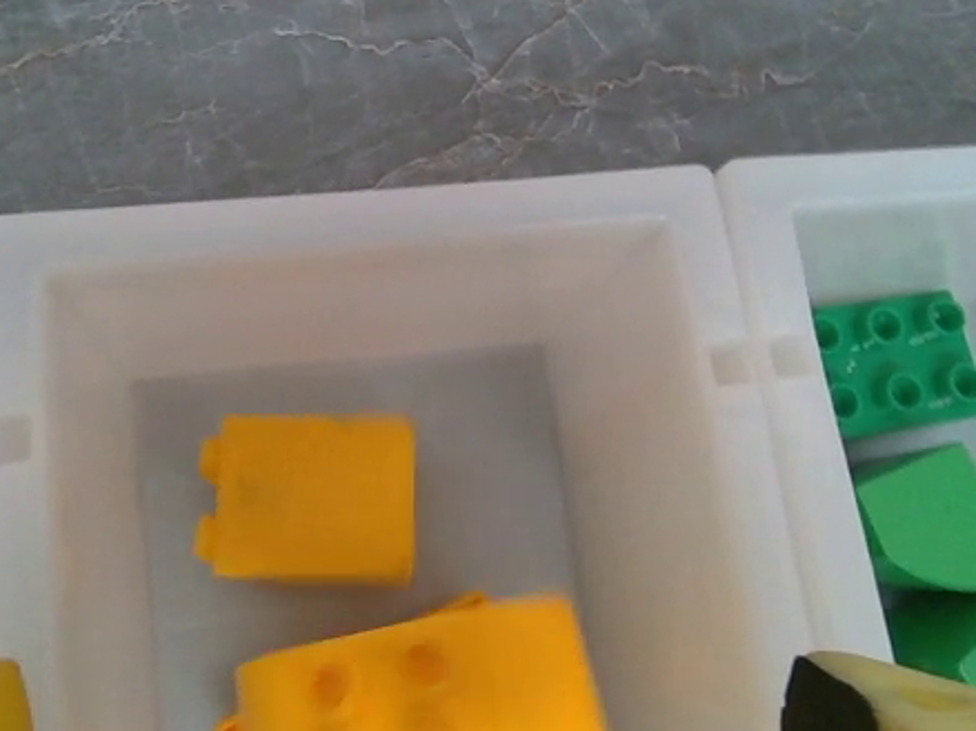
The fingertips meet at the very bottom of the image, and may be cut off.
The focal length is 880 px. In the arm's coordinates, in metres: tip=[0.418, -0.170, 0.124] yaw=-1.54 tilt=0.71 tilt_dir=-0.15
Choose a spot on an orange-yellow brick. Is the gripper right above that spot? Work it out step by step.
Orange-yellow brick: pixel (312, 487)
Spot straight below the gripper: (350, 668)
Offset right in the image ~ -0.005 m
Offset up in the image ~ 0.033 m
Image right, in the arm's axes = (cos(yaw), sin(yaw)) = (cos(-1.54), sin(-1.54)) = (0.031, -1.000)
Image up, in the arm's axes = (-sin(yaw), cos(yaw)) = (1.000, 0.031)
Move = offset right * image right + offset up * image up = -0.005 * (0.031, -1.000) + 0.033 * (1.000, 0.031) = (0.033, 0.006) m
New position = tip + move = (0.418, -0.170) + (0.033, 0.006) = (0.451, -0.164) m
Distance to move = sqrt(0.033**2 + 0.006**2) = 0.034 m
Lined up (within 0.02 m)? 0.034 >= 0.02, so no
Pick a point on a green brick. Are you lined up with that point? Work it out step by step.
Green brick: pixel (899, 367)
Spot straight below the gripper: (350, 668)
Offset right in the image ~ 0.131 m
Offset up in the image ~ 0.063 m
Image right, in the arm's axes = (cos(yaw), sin(yaw)) = (cos(-1.54), sin(-1.54)) = (0.031, -1.000)
Image up, in the arm's axes = (-sin(yaw), cos(yaw)) = (1.000, 0.031)
Move = offset right * image right + offset up * image up = 0.131 * (0.031, -1.000) + 0.063 * (1.000, 0.031) = (0.067, -0.129) m
New position = tip + move = (0.418, -0.170) + (0.067, -0.129) = (0.485, -0.299) m
Distance to move = sqrt(0.067**2 + (-0.129)**2) = 0.145 m
Lined up (within 0.02 m)? 0.145 >= 0.02, so no
